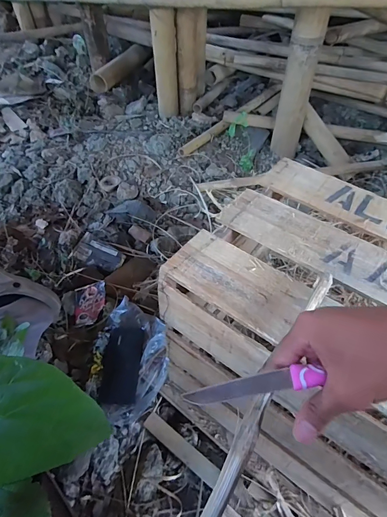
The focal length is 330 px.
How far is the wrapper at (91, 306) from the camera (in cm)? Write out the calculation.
Opposite edges: (92, 283), (88, 325)
Real size ~ 10.5 cm
Size in pixels = sqrt((92 - 88)**2 + (325 - 283)**2) = 42 px
Distance = focal length * real size / size in pixels = 330 * 10.5 / 42 = 82.5 cm
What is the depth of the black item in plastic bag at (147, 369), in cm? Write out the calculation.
Opposite edges: (125, 297), (125, 425)
Real size ~ 27.9 cm
Size in pixels = 425 - 297 = 128 px
Distance = focal length * real size / size in pixels = 330 * 27.9 / 128 = 71.9 cm
